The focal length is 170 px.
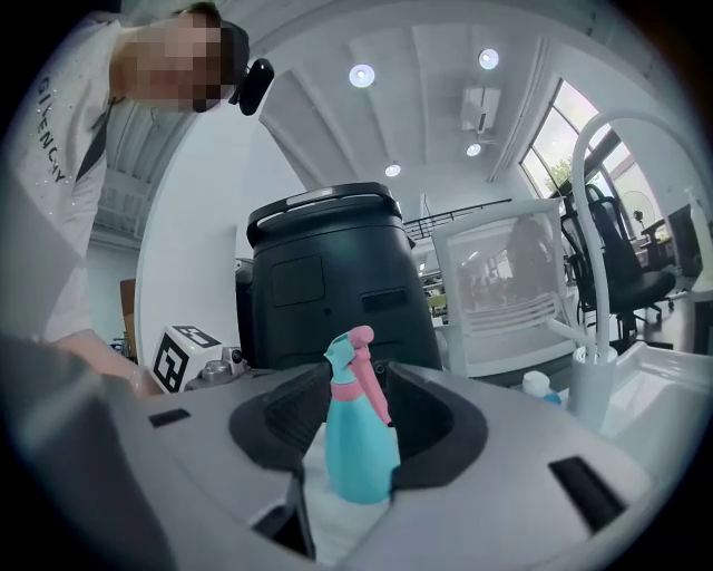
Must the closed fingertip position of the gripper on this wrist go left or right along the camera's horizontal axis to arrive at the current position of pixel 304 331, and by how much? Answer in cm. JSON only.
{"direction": "left", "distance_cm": 12.2}

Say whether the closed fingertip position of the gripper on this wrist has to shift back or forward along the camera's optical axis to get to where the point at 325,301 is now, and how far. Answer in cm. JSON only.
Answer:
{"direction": "forward", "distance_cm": 30.6}

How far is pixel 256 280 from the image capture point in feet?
1.558

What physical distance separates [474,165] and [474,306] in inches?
263.48

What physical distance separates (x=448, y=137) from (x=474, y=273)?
19.563 ft

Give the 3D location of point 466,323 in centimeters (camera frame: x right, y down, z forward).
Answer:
(35.7, 13.2, 47.9)

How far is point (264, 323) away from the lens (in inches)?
17.31

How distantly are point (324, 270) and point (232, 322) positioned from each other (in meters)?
0.286

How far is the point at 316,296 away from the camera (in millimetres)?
417

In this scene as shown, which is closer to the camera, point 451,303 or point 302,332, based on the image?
point 302,332

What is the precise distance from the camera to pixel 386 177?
5378 millimetres

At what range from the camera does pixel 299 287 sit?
16.82 inches

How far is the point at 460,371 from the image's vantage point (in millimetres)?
433

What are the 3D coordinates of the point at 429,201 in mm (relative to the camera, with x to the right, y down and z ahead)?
(2642, -2930, 5400)

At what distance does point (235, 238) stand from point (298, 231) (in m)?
0.197

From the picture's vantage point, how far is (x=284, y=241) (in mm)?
461

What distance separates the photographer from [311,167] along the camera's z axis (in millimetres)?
4784

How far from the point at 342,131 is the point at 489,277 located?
5.320 m

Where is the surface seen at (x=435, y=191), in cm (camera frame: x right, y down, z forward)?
(279.6, -323.8, 518.4)

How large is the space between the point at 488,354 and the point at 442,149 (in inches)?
249.27

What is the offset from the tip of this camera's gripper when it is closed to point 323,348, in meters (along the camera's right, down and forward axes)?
(-0.072, 0.107, 0.287)

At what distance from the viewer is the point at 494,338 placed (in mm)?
429

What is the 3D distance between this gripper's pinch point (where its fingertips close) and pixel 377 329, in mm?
302

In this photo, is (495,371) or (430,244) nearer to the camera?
(495,371)

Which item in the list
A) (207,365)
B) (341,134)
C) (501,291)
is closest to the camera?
(207,365)

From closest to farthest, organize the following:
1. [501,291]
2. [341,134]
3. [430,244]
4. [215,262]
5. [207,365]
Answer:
[207,365] < [215,262] < [501,291] < [341,134] < [430,244]
